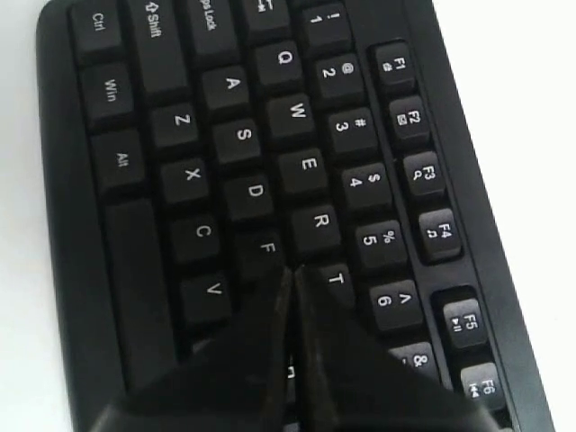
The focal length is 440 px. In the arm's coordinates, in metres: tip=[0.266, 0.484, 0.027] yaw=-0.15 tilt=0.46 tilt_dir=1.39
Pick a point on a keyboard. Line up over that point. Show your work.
Keyboard: at (229, 139)
Spot straight below the gripper: (290, 312)
Error right in the image ~ -0.020 m
Error up in the image ~ 0.055 m
Image right, in the arm's axes = (cos(yaw), sin(yaw)) = (cos(-0.15), sin(-0.15)) = (0.989, -0.149)
Image up, in the arm's axes = (-sin(yaw), cos(yaw)) = (0.149, 0.989)
Move = error right * image right + error up * image up = -0.020 * (0.989, -0.149) + 0.055 * (0.149, 0.989) = (-0.012, 0.057) m
New position = tip + move = (0.266, 0.484) + (-0.012, 0.057) = (0.254, 0.541) m
Length of the move = sqrt((-0.012)**2 + 0.057**2) = 0.058 m
Already lined up (within 0.02 m)? 0.058 >= 0.02, so no
